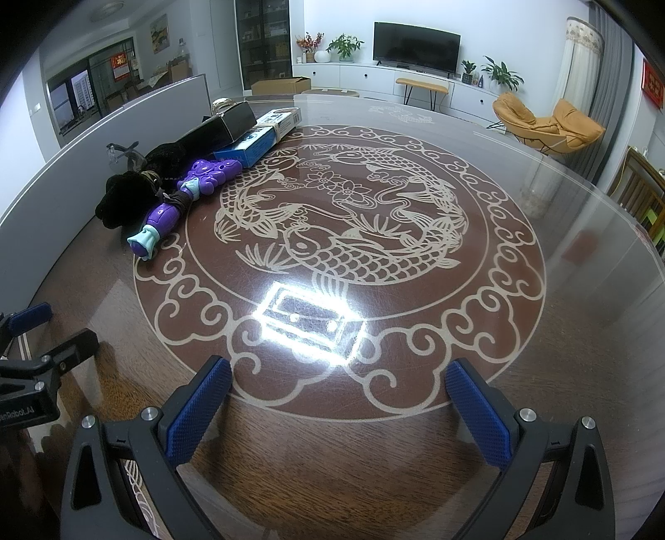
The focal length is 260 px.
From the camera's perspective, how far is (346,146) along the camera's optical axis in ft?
0.835

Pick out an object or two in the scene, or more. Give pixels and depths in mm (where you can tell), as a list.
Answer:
- grey partition [83, 141]
- blue box [262, 137]: 228 mm
- black fuzzy pouch [124, 195]: 160 mm
- black box [220, 127]: 192 mm
- purple toy [178, 204]: 173 mm
- wooden table [582, 332]

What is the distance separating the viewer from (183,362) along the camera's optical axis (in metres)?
0.113

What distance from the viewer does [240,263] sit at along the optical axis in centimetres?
15.3

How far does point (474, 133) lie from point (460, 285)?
0.353 meters

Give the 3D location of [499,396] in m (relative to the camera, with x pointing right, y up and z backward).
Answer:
(0.059, -0.040, -0.073)

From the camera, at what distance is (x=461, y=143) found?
0.288 m

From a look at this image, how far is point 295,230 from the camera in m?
0.170

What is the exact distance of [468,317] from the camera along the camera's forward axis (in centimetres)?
12.9

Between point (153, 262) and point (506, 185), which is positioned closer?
point (153, 262)

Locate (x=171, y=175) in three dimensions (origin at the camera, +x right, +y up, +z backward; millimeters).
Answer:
(-161, 107, -194)

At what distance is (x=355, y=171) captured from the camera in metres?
0.219

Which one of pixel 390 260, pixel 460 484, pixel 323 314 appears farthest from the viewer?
pixel 390 260

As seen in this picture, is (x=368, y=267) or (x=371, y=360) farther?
(x=368, y=267)

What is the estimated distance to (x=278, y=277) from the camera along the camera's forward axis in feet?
0.479

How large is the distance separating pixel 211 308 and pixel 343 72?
9.631 ft

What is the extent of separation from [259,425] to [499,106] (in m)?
2.123

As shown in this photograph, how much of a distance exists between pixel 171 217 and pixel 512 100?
2.224 metres
